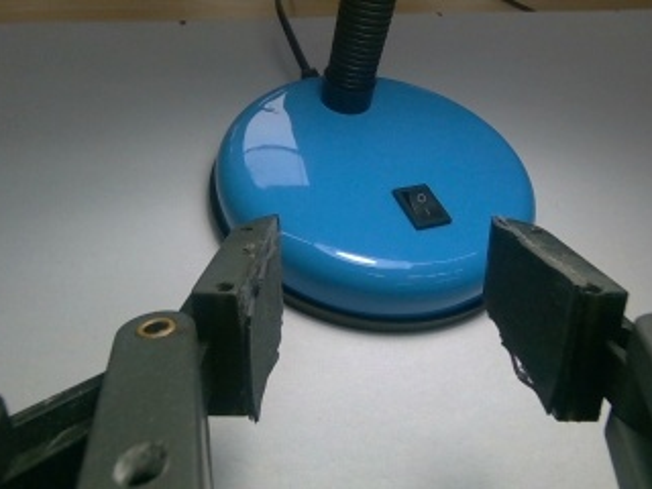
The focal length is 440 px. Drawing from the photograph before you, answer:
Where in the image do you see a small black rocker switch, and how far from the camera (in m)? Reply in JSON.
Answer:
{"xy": [420, 206], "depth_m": 0.165}

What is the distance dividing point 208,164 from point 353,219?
0.278 ft

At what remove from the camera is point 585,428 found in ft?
0.469

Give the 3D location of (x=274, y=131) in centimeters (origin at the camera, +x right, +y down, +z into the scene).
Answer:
(-2.2, -4.8, 18.9)

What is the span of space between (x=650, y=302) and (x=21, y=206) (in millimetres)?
262

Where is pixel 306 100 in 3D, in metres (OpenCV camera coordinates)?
(-0.009, -0.067, 0.207)

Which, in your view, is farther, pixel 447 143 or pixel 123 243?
pixel 447 143

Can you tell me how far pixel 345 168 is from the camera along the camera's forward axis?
17.9cm

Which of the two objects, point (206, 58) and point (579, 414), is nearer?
point (579, 414)

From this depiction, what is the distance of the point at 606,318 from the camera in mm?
70

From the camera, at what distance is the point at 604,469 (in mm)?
134

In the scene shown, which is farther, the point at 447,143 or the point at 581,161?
the point at 581,161

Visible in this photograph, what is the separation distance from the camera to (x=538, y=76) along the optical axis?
0.994 ft

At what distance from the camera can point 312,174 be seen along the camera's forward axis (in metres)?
0.174

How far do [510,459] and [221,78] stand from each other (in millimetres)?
236

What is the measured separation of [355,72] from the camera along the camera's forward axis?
0.190 m

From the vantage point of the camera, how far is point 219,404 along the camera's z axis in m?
0.075

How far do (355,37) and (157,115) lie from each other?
11.1 centimetres
